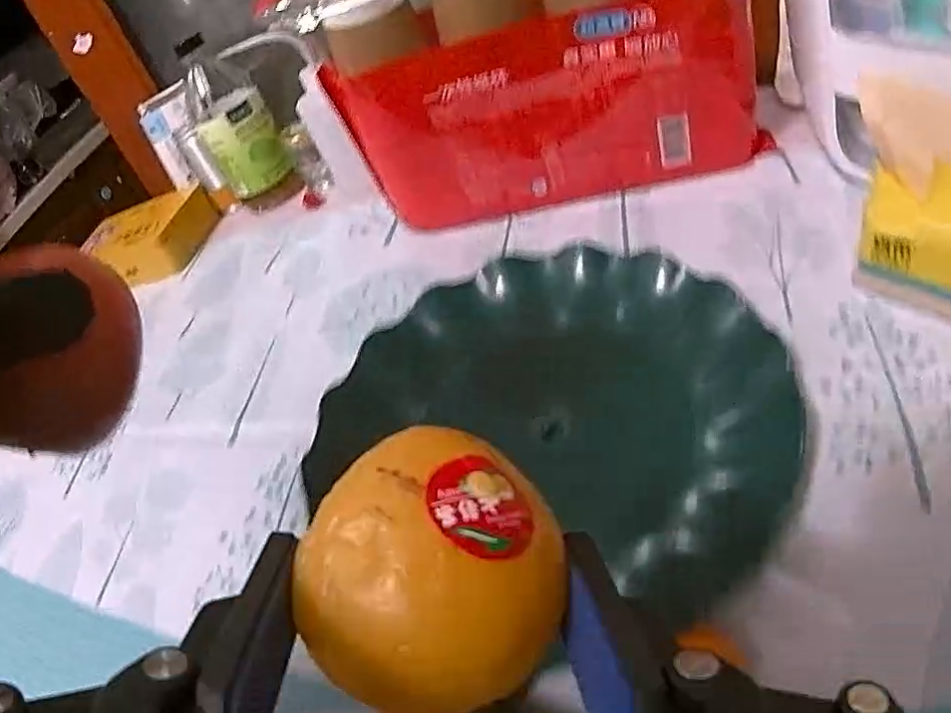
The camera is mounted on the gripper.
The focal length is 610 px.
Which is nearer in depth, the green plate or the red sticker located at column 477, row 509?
The closer one is the red sticker.
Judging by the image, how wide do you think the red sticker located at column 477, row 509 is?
2.1 centimeters
